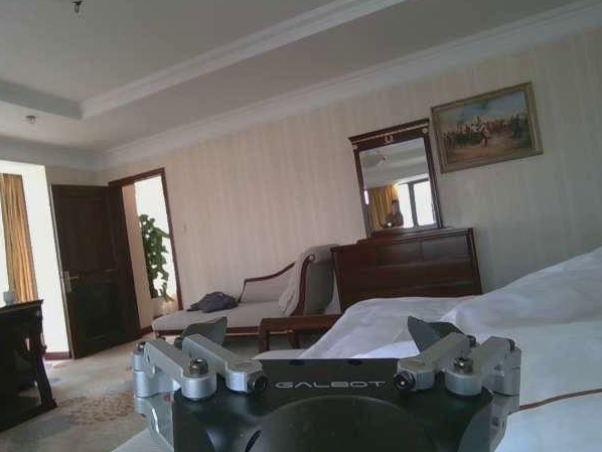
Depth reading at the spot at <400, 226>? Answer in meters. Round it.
3.7
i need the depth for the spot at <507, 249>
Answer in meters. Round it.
3.3
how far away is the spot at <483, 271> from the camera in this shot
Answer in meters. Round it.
3.4
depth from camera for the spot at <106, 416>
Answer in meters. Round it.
2.5
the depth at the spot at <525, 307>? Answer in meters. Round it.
0.7
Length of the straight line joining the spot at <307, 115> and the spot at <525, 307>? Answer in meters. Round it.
3.6
